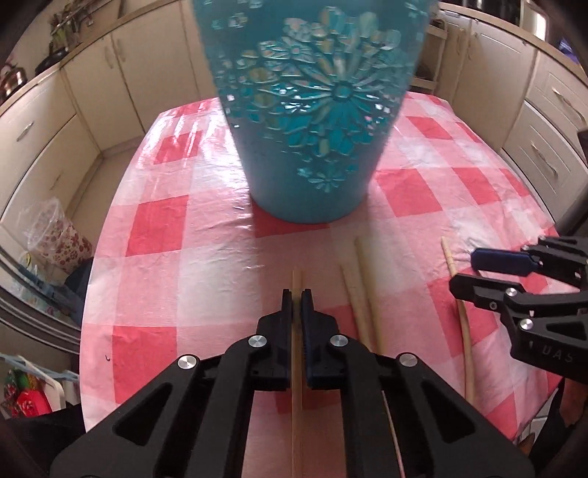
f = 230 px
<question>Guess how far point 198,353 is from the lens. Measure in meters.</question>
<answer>0.112 m</answer>
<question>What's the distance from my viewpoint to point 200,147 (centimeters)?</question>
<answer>21.8 cm</answer>
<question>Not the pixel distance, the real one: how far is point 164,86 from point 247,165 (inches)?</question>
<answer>44.3 in</answer>
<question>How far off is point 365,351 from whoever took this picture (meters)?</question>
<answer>0.069 m</answer>
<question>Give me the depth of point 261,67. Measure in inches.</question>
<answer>2.8 in</answer>
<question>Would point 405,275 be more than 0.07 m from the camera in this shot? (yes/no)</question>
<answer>yes</answer>
